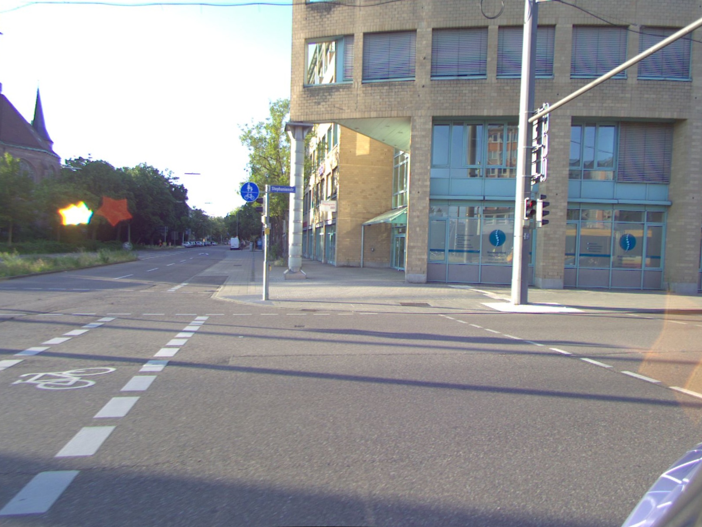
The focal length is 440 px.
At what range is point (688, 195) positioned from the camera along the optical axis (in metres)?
18.3

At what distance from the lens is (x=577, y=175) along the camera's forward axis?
21617mm

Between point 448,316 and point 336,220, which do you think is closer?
point 448,316

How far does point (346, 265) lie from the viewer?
2973 cm

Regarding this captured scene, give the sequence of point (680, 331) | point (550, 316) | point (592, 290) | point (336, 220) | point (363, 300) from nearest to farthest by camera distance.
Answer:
point (680, 331)
point (550, 316)
point (363, 300)
point (592, 290)
point (336, 220)

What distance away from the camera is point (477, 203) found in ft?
62.2

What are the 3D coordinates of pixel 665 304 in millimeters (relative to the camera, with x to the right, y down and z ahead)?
(9864, 1230, 14331)

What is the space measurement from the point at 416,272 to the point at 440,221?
2.45m

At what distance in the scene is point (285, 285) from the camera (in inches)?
660

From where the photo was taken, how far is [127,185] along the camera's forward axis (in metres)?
63.3

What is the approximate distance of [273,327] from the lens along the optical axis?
825cm

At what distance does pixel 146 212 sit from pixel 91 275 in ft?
177

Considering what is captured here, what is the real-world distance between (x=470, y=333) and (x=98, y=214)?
61294 mm

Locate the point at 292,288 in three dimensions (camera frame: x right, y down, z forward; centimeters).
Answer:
(-218, 88, 1603)

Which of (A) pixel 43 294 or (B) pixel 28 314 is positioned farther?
(A) pixel 43 294

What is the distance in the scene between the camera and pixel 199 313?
9795 millimetres

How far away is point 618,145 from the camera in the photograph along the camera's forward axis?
18.7 metres

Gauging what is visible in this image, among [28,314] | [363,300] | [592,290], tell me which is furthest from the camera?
[592,290]

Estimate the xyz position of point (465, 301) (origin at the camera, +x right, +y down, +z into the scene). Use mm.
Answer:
(3539, 1123, 13811)

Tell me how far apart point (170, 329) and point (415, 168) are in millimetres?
13280

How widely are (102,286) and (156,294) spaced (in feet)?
8.35

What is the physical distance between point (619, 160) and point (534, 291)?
728 centimetres

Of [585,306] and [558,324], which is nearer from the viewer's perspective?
[558,324]
